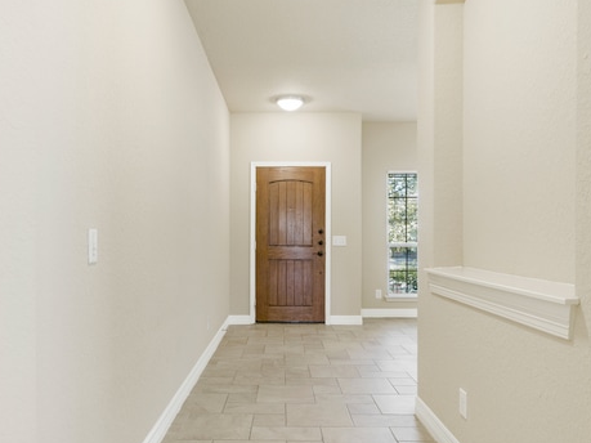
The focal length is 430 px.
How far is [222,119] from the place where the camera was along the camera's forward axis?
5013mm

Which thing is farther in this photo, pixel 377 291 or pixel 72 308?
pixel 377 291

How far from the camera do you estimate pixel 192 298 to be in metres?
3.30

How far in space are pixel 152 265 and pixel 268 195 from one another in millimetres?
3496

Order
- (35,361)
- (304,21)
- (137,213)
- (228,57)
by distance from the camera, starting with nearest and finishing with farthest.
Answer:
(35,361) → (137,213) → (304,21) → (228,57)

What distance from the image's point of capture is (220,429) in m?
2.45

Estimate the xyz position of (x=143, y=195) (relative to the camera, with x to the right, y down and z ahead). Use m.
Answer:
(-0.76, -0.13, 2.12)

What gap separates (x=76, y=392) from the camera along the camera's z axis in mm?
1368

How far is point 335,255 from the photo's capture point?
5.70 metres

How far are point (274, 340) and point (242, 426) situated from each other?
7.27ft

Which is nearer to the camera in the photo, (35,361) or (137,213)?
(35,361)

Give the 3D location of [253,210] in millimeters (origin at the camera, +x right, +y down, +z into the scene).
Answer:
(-564, -138, 5655)

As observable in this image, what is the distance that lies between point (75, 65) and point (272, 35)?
248 centimetres

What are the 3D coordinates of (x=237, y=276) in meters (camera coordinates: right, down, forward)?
(-0.77, 0.72, 5.62)

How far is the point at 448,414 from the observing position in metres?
2.25

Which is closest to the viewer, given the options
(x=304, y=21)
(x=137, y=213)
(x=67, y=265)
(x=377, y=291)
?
(x=67, y=265)

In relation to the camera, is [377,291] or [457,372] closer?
[457,372]

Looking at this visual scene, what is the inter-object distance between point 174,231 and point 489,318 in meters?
1.87

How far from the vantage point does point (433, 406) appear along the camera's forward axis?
8.11 ft

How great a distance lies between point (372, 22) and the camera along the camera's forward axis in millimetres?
3456

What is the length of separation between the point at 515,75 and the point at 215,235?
328cm

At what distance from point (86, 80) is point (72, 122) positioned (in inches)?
8.1

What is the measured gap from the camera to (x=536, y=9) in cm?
177
